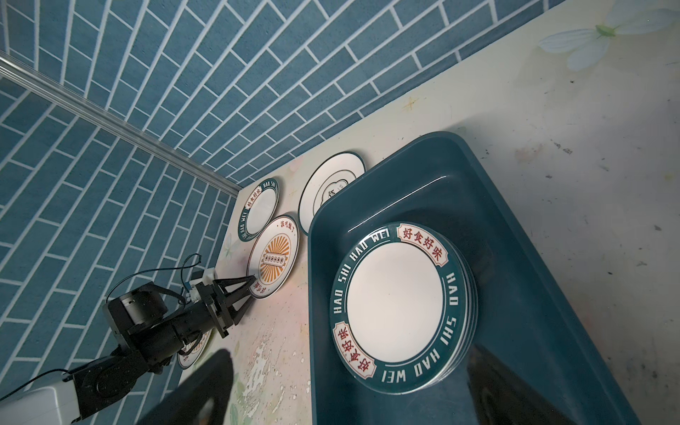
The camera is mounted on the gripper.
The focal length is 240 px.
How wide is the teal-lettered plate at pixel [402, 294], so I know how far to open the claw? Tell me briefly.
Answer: Somewhere near 17.6cm.
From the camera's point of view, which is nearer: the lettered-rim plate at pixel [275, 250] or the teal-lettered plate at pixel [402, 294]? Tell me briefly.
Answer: Closer: the teal-lettered plate
